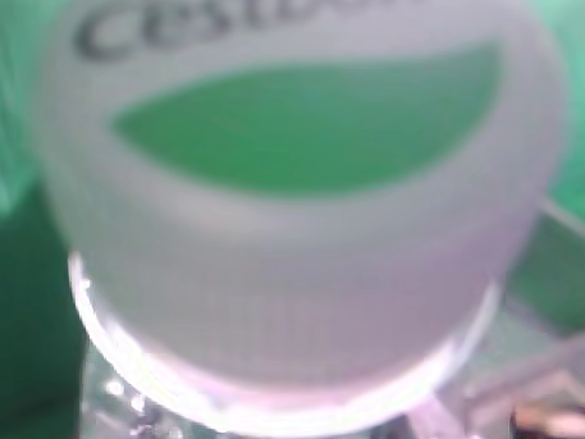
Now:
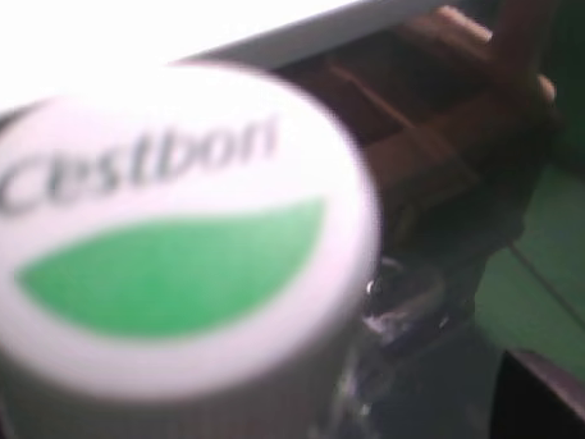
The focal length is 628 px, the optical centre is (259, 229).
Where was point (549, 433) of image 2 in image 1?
on the gripper
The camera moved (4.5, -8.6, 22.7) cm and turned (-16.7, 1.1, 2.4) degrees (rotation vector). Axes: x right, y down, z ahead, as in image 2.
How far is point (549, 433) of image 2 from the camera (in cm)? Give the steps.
Same point in image 1: it moves with the camera, so can't triangulate
Estimated depth ≈ 9.9 cm
